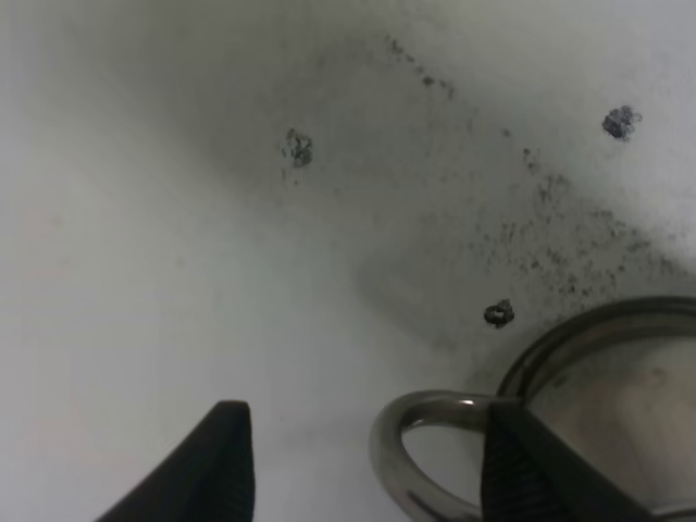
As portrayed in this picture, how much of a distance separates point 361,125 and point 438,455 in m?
0.10

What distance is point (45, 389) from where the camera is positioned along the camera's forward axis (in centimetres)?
23.8

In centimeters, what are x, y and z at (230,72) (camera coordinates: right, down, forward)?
(-3.2, -5.2, 18.6)

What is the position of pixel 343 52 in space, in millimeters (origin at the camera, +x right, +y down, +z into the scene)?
(-1, -55, 176)

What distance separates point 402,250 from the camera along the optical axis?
187 mm

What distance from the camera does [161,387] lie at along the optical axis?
22.6 centimetres

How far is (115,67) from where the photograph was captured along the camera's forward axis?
196mm

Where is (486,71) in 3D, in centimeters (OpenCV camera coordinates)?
(3.5, -4.7, 16.8)

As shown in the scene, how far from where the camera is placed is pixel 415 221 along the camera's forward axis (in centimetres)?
18.3

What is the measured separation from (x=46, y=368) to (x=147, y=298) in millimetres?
52

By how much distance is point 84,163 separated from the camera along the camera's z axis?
0.21 meters

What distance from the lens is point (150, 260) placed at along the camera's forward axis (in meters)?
0.21

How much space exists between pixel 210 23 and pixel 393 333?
0.10 m

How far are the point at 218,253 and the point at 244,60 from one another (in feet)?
0.19

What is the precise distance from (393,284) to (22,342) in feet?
0.45

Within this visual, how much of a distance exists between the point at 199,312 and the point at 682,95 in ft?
0.49

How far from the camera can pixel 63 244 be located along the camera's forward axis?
21.8 cm

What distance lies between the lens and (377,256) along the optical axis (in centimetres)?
18.9
